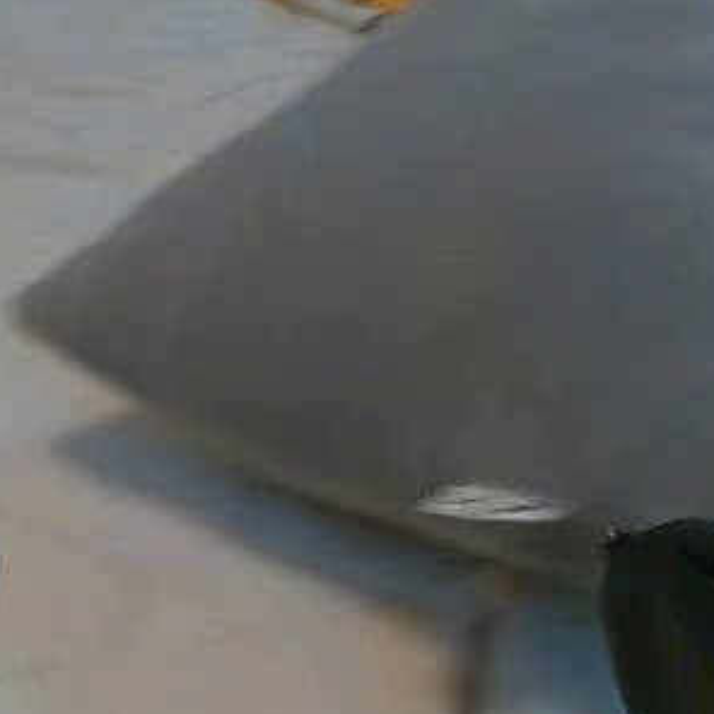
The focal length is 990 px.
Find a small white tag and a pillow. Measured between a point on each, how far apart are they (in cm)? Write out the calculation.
Small white tag: at (481, 502), depth ≈ 24.0 cm
Pillow: at (568, 271), depth ≈ 23.7 cm
Offset across the image ≈ 5.9 cm
Depth offset = 24.0 − 23.7 = 0.3 cm
Distance = √(offset across the image² + depth offset²) = √(5.9² + 0.3²) = 5.9 cm
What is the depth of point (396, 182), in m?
0.268
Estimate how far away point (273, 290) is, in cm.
28.0
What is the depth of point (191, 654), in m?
0.321
